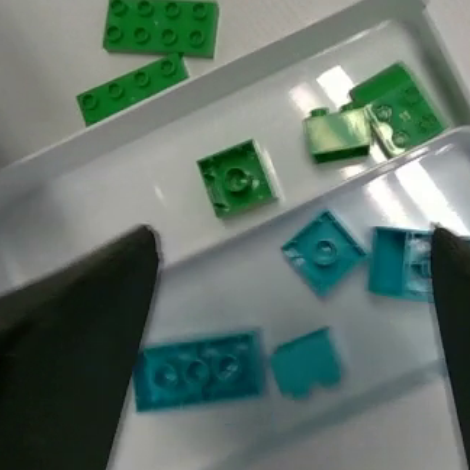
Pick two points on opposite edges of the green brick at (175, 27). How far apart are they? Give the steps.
Physical span ≈ 6.4 cm
Edges: (106, 22), (215, 30)
Span in the image = √((215 - 106)² + (30 - 22)²) = 109 px
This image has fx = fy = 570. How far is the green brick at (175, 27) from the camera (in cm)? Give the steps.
Depth = focal length × physical span / span in the image = 570 × 6.4 / 109 = 33.5 cm
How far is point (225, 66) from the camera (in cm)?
28.1
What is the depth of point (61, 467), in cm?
9.3
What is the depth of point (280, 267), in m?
0.302
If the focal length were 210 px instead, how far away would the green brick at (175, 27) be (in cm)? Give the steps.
Depth = focal length × physical span / span in the image = 210 × 6.4 / 109 = 12.3 cm
